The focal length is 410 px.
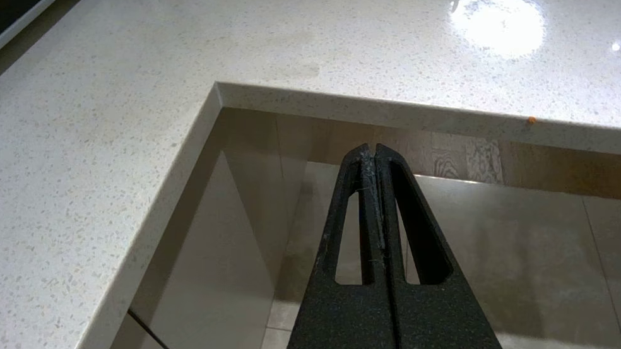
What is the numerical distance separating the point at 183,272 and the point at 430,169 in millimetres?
1213

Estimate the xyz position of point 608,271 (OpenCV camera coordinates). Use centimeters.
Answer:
(94.2, 30.8, 123.3)

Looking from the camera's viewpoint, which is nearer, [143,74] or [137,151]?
[137,151]

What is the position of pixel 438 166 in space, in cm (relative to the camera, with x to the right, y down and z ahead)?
(49.0, -2.9, 154.1)

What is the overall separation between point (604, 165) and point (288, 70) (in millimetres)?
1562

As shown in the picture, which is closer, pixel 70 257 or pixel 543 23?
pixel 70 257

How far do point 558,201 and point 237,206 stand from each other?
125.8cm

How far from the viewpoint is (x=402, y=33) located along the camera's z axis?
21.13 inches

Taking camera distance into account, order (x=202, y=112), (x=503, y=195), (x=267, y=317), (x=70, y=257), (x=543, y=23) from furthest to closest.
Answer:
(x=503, y=195) > (x=267, y=317) > (x=543, y=23) > (x=202, y=112) > (x=70, y=257)

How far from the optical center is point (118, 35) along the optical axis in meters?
0.538

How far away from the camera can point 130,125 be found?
0.430 m

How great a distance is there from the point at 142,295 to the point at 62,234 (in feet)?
0.299

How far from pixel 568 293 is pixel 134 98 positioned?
1.296 metres

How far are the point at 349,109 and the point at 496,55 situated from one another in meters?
0.206

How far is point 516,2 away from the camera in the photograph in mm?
587

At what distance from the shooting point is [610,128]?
421 mm

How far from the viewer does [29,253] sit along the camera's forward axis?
336mm

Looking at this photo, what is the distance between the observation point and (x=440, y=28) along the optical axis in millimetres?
545

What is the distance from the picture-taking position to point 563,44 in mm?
519

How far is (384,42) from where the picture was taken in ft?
1.720

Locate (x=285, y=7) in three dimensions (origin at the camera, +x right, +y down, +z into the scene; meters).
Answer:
(-0.034, -0.232, 0.580)

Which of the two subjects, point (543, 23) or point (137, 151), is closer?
point (137, 151)

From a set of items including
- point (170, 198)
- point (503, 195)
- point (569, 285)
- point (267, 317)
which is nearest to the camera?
point (170, 198)
